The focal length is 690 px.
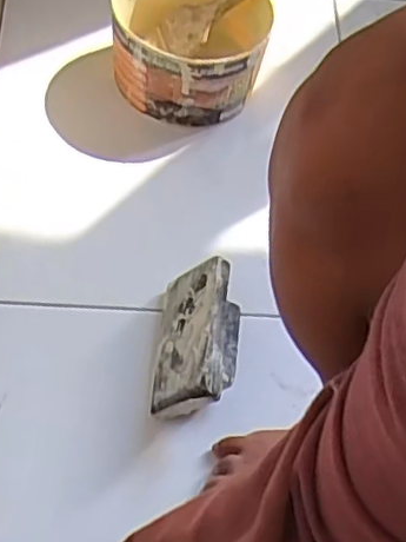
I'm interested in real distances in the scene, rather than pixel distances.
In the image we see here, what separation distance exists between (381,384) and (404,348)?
21 millimetres

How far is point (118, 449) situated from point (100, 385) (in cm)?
5.8

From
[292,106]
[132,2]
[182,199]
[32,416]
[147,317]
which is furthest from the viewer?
[132,2]

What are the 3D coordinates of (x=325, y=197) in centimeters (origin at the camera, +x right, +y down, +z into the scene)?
(4.6, -2.7, 26.5)

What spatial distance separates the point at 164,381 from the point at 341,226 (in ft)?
1.173

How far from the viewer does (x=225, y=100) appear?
2.504ft

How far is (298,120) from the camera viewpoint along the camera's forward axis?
0.275m

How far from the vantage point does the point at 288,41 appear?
2.965ft

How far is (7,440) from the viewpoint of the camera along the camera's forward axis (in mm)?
574

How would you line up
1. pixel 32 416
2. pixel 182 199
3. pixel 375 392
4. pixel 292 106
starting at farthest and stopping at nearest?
pixel 182 199
pixel 32 416
pixel 292 106
pixel 375 392

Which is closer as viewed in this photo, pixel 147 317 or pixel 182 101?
pixel 147 317

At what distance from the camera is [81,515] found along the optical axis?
557mm

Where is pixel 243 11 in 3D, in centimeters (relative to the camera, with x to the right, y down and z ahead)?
(4.3, -28.1, 79.0)

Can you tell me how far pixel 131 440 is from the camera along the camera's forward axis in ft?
1.935

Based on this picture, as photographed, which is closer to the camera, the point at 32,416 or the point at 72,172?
the point at 32,416

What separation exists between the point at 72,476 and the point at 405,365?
42.4 centimetres

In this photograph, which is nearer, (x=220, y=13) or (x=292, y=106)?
(x=292, y=106)

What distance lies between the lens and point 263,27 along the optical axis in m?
0.813

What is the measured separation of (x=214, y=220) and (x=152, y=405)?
225 millimetres

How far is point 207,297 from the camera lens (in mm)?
597

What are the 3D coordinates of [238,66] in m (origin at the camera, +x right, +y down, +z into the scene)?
(0.035, -0.204, 0.725)

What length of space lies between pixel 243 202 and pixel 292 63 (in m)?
0.207

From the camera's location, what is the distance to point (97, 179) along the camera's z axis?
2.451 ft
